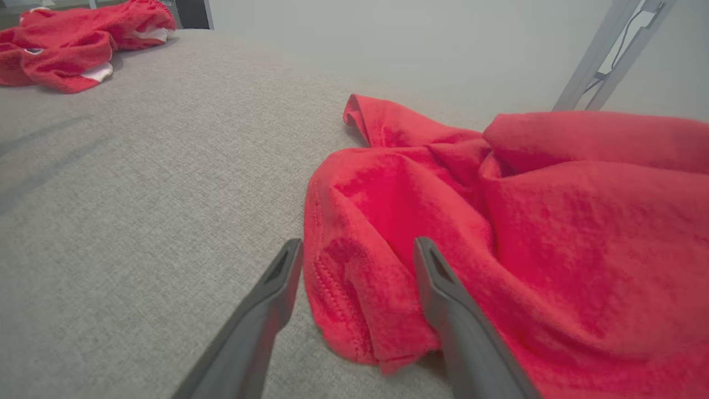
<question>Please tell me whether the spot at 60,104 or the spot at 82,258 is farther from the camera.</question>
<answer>the spot at 60,104</answer>
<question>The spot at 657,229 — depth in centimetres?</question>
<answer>8.8 cm</answer>
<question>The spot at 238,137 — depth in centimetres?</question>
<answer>20.7 cm</answer>
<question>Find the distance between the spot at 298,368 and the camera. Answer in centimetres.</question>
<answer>10.6 cm</answer>
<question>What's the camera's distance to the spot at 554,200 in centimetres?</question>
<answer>10.9 cm</answer>
